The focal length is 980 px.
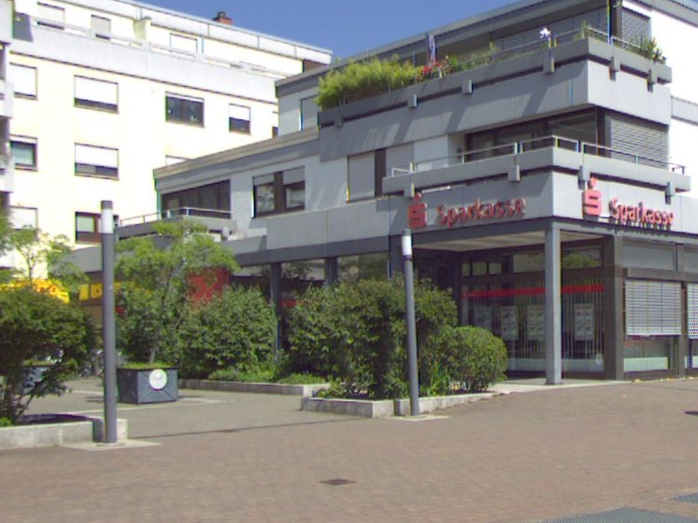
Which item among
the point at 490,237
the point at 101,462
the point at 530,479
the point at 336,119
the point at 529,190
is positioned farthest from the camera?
the point at 336,119

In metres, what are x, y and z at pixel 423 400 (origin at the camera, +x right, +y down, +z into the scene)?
(1.31, 2.34, 17.02)

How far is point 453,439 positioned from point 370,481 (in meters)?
3.23

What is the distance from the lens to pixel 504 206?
21.5 metres

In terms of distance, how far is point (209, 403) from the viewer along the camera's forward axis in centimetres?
2079

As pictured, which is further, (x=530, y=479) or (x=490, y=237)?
(x=490, y=237)

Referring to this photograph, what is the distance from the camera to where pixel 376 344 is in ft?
56.5

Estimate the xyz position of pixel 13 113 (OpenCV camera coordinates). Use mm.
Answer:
(-12900, -5457, 39449)

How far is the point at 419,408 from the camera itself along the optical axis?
1615 centimetres

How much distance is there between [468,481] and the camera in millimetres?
8792

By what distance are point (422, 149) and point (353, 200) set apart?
3010mm

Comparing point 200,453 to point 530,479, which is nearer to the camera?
point 530,479

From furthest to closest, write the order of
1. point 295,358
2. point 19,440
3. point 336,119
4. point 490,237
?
point 336,119 → point 295,358 → point 490,237 → point 19,440

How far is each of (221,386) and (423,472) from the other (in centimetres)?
1643

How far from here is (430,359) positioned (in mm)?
18970

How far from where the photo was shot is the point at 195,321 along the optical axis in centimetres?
2654

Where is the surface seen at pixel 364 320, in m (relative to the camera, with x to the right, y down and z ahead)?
(0.30, 0.99, 17.10)

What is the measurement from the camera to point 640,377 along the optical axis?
21686mm

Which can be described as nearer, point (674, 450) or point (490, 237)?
point (674, 450)

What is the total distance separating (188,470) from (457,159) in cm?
1758

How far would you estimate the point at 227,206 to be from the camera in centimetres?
3429

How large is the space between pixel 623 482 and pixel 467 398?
901 centimetres

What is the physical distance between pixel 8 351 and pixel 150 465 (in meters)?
4.11
